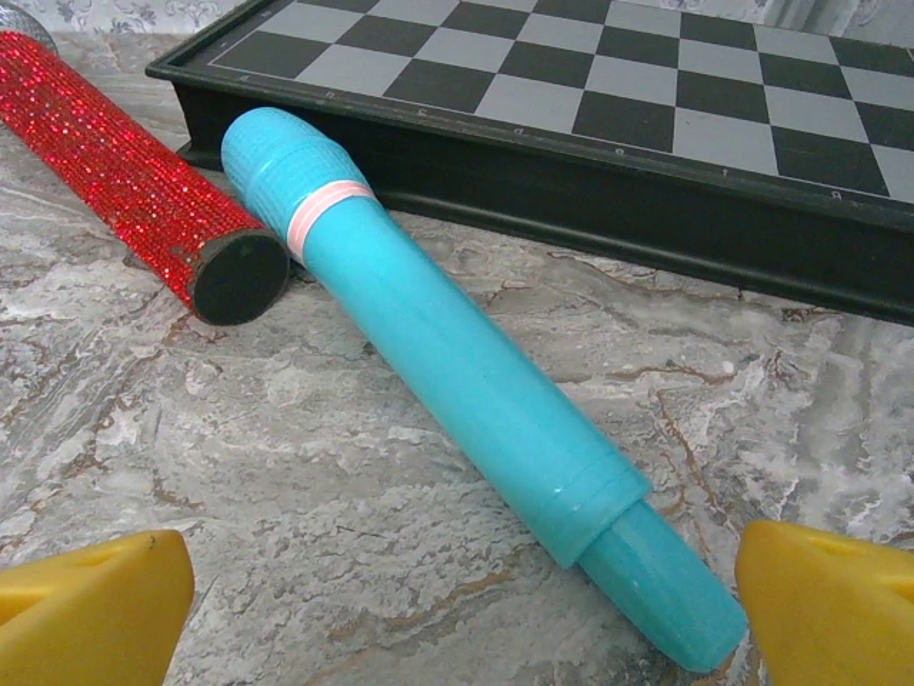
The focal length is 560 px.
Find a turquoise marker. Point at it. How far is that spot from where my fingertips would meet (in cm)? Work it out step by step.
Where the fingertips would meet: at (465, 555), depth ≈ 9.3 cm
Turquoise marker: at (569, 485), depth ≈ 13.8 cm
Forward = object depth - fingertip depth = 13.8 - 9.3 = 4.5 cm
Right of the fingertips ≈ 2.6 cm
Down from the fingertips ≈ 0.0 cm
Distance = √(forward² + right² + down²) = √(4.5² + 2.6² + 0.0²) = 5.2 cm
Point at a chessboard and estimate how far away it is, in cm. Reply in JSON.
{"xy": [747, 149], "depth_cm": 21.9}
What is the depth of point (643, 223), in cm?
22.2
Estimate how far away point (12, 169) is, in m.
0.256
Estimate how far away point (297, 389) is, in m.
0.186
